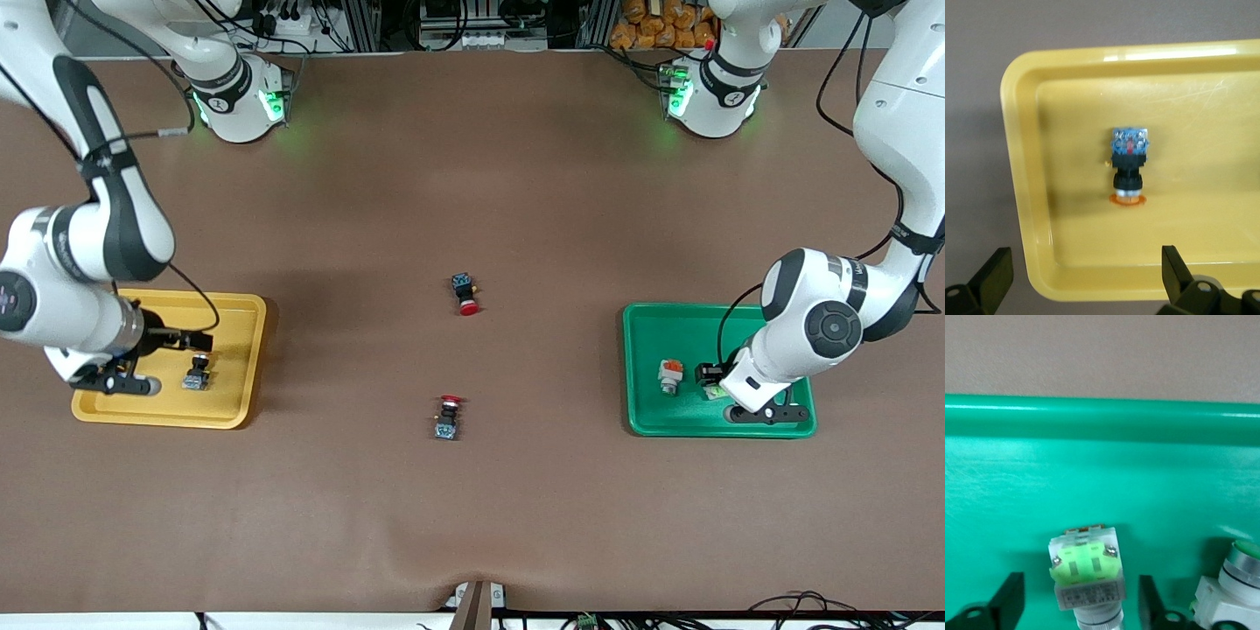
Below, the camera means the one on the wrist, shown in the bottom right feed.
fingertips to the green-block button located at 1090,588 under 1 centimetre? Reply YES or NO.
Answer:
NO
